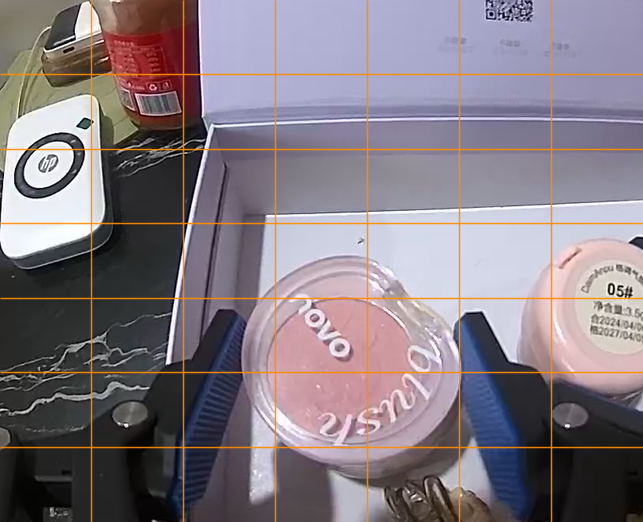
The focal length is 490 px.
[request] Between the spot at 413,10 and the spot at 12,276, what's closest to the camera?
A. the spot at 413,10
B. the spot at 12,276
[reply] A
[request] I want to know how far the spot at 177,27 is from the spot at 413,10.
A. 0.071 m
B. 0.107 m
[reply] B
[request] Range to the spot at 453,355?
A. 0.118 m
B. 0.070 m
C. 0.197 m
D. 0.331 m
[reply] A
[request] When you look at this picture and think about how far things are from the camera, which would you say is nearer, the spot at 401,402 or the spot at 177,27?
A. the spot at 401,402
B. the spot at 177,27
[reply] A
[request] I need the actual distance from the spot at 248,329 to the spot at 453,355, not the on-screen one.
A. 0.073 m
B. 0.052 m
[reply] B
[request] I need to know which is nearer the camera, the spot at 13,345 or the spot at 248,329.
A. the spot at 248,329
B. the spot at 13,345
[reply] A
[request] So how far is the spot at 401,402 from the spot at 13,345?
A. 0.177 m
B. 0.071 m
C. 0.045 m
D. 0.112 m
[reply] A
